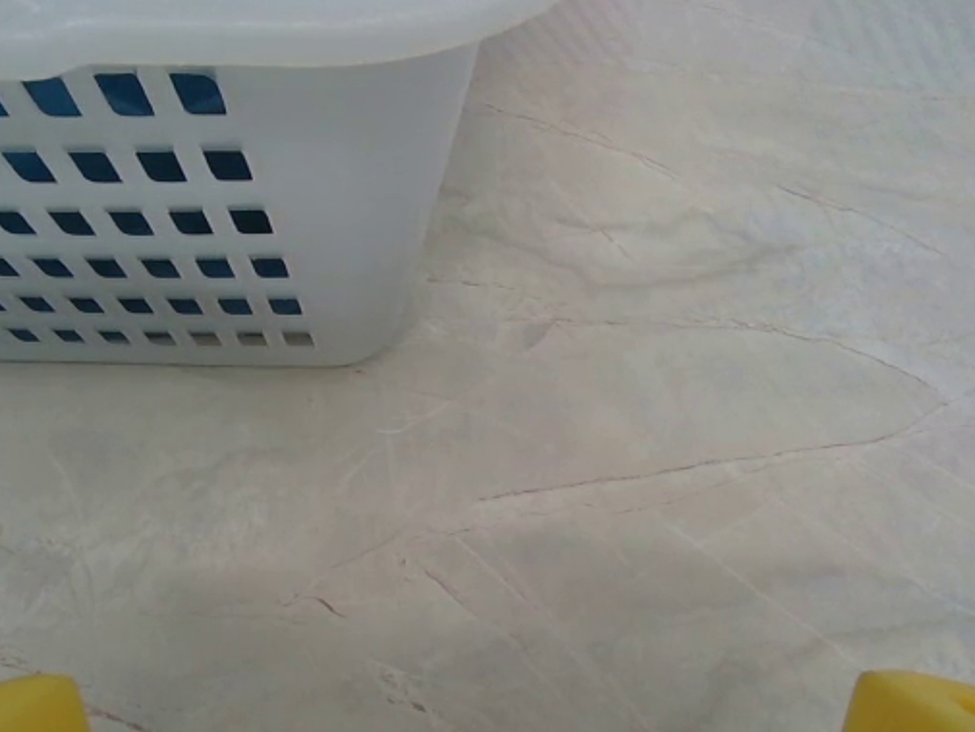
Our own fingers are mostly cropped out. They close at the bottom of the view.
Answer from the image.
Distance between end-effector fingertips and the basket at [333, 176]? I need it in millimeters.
The gap from the gripper tips to the basket at [333, 176] is around 81 millimeters.
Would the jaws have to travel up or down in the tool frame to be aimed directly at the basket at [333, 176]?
In the end effector's frame, pointing straight at the basket at [333, 176] requires the gripper to move up.
